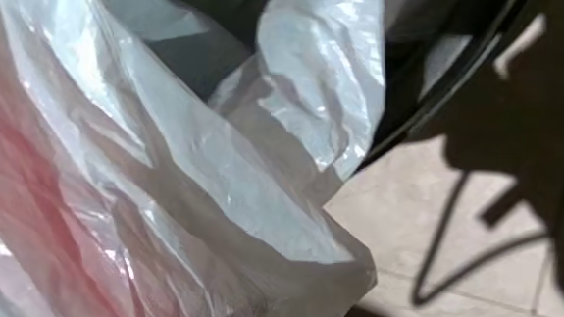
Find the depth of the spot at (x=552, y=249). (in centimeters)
Roughly 39.4 centimeters.
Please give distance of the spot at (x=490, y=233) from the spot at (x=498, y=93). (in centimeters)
Just about 9.2 centimeters.
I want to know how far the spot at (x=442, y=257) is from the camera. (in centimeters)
The depth is 42.8 centimeters.
